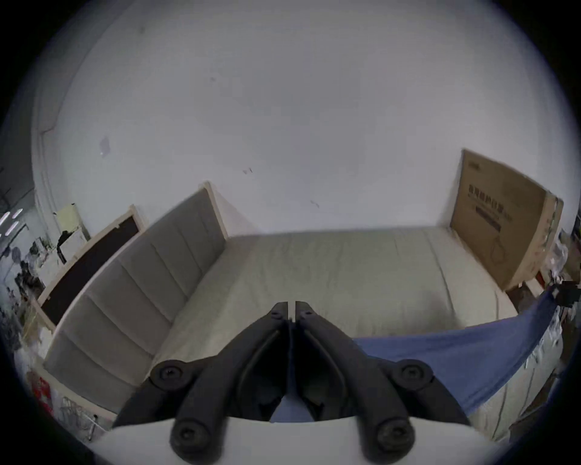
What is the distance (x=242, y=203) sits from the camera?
961 mm

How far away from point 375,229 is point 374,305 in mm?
508

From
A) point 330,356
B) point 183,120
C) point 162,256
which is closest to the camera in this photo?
point 330,356

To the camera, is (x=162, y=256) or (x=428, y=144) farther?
(x=428, y=144)

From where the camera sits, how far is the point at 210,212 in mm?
902

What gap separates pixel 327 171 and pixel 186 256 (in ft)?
2.576

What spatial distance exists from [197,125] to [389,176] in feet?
3.486

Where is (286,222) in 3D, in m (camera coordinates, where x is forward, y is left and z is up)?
(0.994, 0.025, 0.063)

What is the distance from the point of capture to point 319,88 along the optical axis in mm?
590

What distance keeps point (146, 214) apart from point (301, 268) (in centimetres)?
134.5

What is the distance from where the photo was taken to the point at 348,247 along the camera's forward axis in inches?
31.83

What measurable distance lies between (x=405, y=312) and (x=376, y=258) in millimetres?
293

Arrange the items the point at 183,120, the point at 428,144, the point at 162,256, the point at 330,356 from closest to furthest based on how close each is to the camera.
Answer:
the point at 330,356
the point at 162,256
the point at 428,144
the point at 183,120

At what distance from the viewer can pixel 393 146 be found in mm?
681

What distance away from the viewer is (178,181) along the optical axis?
925mm

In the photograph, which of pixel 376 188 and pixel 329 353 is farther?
pixel 376 188

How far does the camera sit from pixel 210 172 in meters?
0.877

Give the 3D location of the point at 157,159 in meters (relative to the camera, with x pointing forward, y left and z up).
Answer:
(0.849, 0.883, 0.491)

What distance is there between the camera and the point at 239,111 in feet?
2.247

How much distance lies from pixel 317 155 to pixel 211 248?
73.5 centimetres

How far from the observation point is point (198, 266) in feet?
2.497

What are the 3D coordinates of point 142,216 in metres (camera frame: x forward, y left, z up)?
(1.128, 1.282, 0.142)
